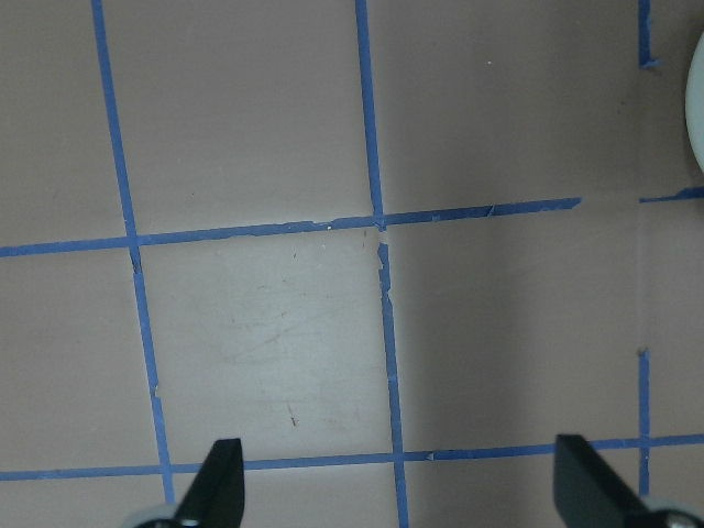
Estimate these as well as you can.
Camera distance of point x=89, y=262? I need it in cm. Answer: 50.0 cm
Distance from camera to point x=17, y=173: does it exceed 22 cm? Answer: Yes
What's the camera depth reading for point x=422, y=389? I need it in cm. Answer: 50.3 cm
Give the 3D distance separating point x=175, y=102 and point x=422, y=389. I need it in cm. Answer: 36.0 cm
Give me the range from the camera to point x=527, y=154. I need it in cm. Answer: 46.3 cm
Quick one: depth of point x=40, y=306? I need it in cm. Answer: 51.0 cm
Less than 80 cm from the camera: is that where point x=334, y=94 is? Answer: Yes
